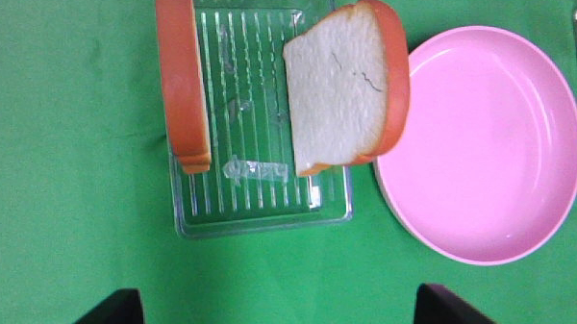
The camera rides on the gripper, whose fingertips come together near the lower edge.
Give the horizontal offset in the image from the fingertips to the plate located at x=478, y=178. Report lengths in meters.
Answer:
0.193 meters to the right
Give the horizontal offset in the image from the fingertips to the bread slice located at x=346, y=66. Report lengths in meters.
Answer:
0.049 meters to the right
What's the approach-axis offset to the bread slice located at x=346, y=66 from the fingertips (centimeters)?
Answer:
21.7 centimeters
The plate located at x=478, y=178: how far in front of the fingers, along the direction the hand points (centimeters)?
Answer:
32.0 centimeters
